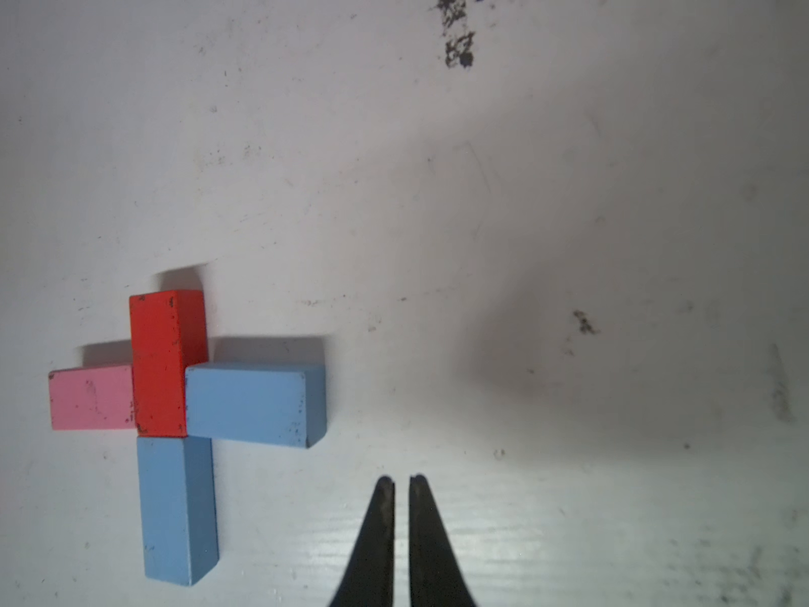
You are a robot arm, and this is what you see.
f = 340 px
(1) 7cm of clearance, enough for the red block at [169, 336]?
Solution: Yes
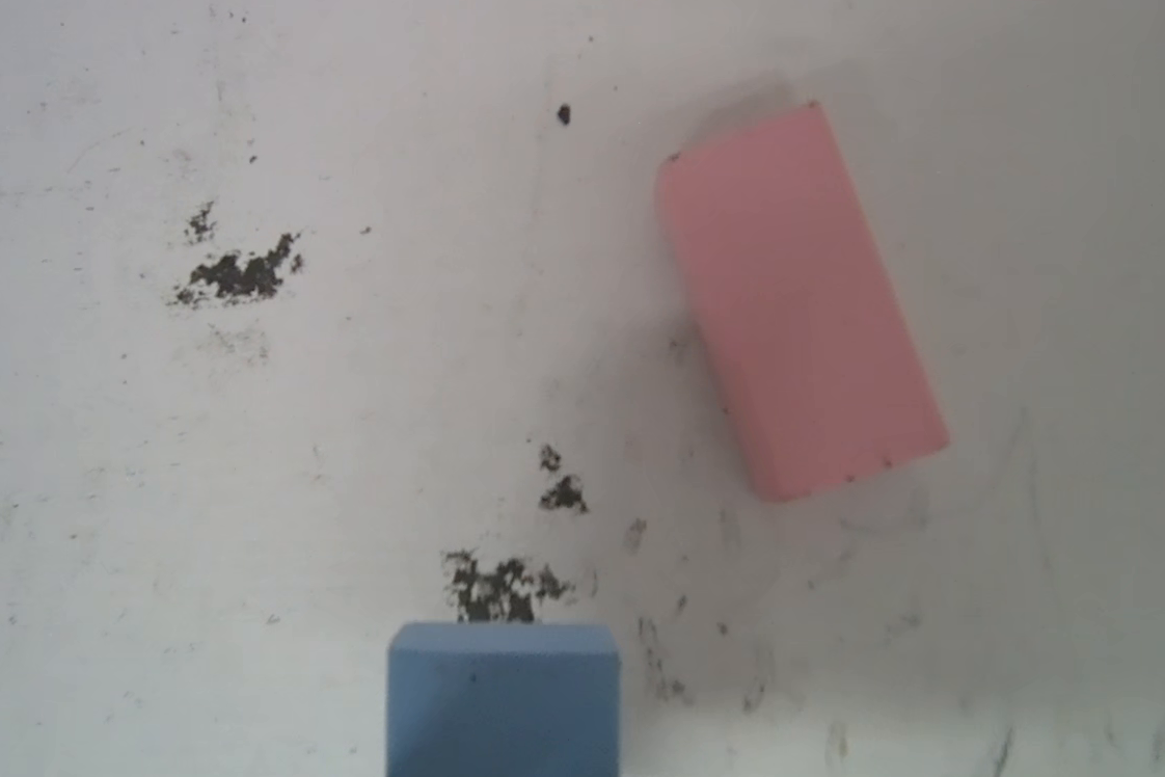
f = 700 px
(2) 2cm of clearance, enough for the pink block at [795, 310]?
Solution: No
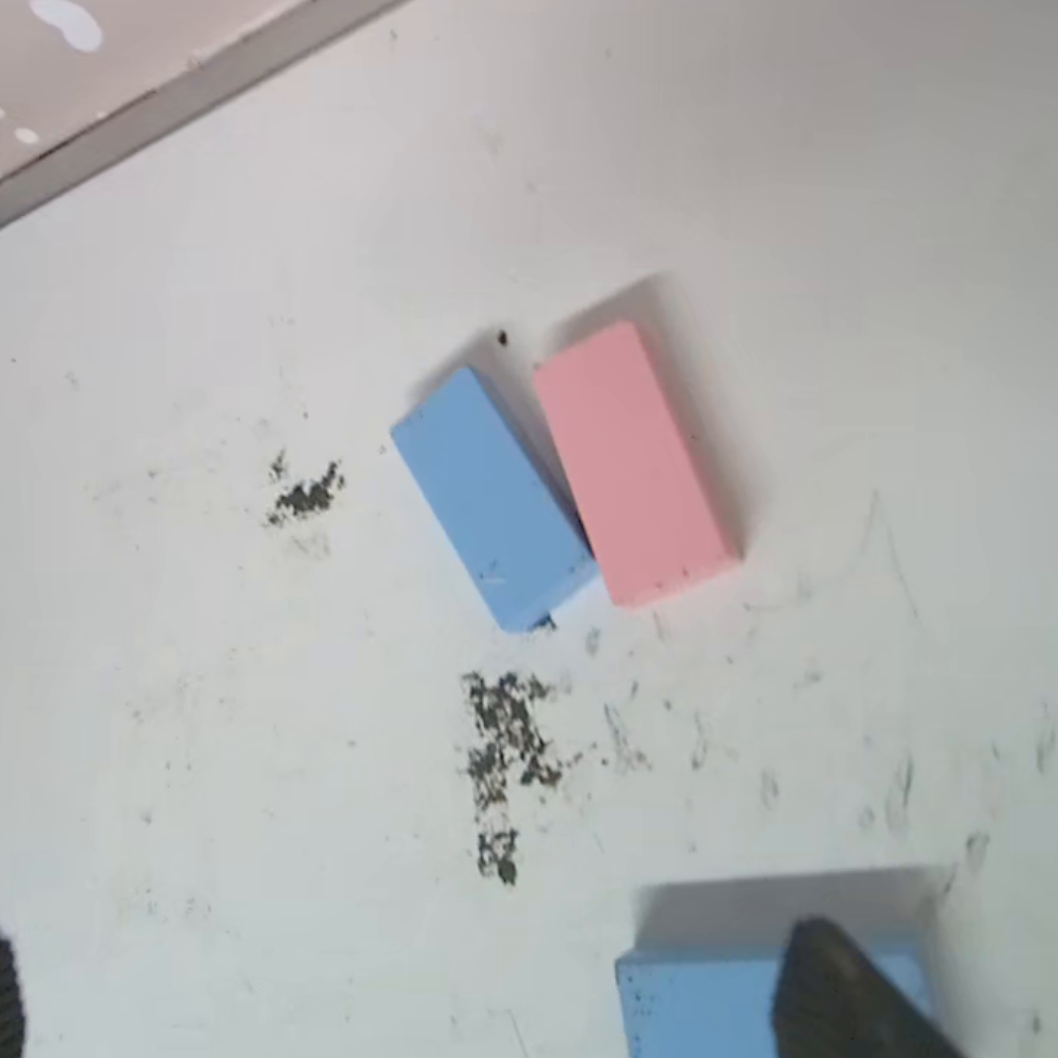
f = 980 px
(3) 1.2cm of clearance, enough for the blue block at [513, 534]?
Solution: No
